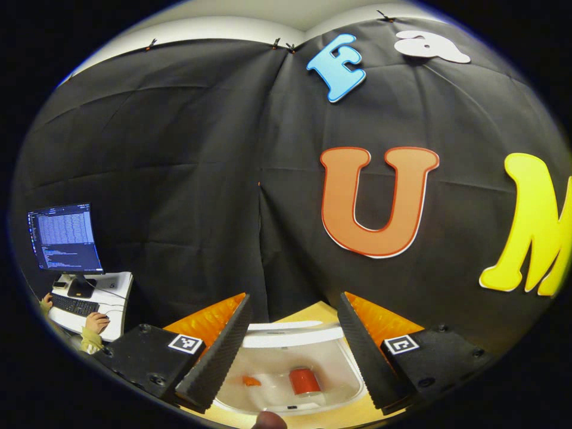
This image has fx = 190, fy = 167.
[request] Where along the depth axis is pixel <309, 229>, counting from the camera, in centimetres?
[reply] 55.4
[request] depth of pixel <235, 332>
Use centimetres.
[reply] 9.5
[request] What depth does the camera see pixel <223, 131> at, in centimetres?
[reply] 60.8
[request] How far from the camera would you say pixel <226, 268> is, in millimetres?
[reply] 722
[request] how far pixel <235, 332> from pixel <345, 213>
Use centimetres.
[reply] 41.3
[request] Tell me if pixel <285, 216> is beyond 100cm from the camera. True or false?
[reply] False.
